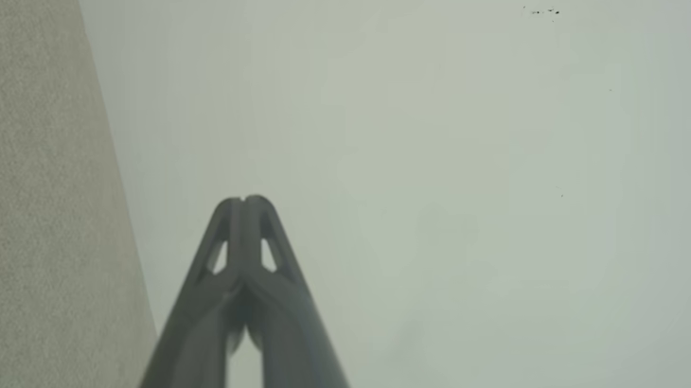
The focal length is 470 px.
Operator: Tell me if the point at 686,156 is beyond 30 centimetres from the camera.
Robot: Yes.
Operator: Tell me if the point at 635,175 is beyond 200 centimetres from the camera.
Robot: No.
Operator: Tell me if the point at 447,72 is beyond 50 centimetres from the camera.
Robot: Yes.
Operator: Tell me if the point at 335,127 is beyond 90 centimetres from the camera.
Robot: No.
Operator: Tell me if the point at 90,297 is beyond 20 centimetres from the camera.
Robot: Yes.
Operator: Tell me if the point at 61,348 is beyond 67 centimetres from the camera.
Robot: No.
